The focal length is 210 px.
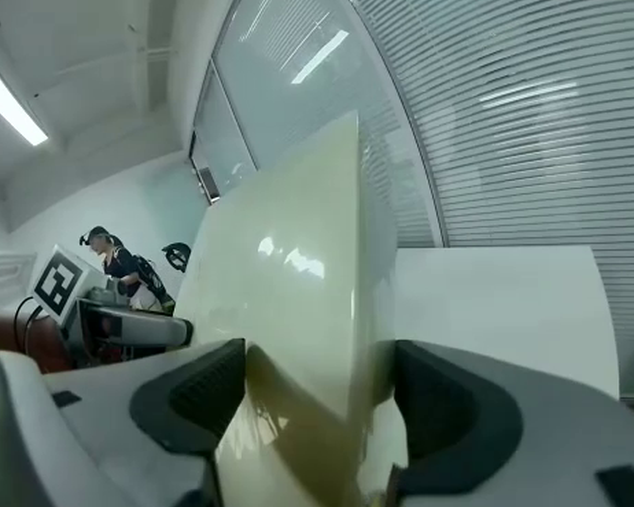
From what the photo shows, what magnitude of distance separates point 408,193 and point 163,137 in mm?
3541

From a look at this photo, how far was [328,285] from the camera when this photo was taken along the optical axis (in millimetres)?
94

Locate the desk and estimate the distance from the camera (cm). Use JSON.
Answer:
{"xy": [496, 291], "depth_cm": 36.0}

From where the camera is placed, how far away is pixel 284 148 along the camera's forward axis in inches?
40.44

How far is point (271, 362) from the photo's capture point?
0.101 meters

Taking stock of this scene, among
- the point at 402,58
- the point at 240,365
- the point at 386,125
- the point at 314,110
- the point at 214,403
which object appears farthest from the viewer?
the point at 314,110

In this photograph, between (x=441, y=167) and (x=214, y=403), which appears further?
(x=441, y=167)

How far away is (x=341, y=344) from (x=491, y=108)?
0.654 m

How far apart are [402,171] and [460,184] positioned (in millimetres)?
196

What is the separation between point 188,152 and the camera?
8.239 feet

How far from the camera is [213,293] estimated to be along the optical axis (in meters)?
0.147

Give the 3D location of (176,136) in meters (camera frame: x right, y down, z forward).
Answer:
(-2.196, -1.774, 2.550)

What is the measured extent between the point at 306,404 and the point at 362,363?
34 millimetres

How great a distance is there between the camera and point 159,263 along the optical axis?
2.447 m

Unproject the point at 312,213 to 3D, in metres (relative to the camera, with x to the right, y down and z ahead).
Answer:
(-0.003, -0.022, 0.109)

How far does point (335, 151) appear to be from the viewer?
0.372 ft

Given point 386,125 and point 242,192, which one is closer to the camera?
point 242,192

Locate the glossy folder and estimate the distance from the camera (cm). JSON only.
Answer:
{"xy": [290, 251], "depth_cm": 11.1}

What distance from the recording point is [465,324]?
33.4 centimetres
